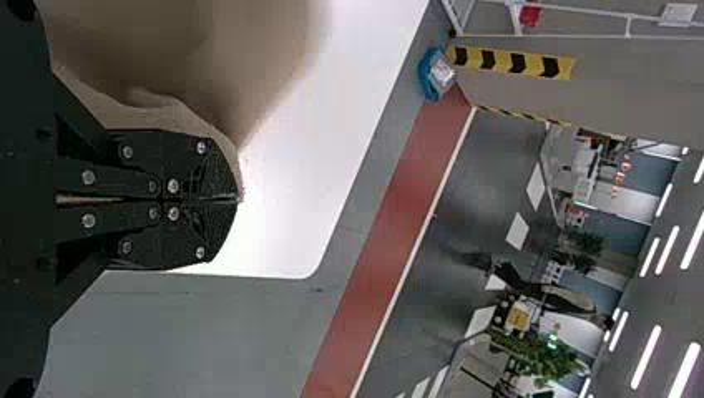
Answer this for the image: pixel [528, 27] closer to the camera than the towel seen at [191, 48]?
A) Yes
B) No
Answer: B) No
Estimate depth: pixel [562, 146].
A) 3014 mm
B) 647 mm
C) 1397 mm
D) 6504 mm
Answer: D) 6504 mm
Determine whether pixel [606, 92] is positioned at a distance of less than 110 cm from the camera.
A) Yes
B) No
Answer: B) No
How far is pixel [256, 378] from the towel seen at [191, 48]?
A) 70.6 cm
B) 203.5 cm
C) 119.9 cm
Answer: B) 203.5 cm
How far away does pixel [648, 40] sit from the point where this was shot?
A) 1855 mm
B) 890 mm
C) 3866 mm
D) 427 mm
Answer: A) 1855 mm
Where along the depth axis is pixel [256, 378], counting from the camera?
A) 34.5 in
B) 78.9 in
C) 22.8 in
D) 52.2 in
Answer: B) 78.9 in
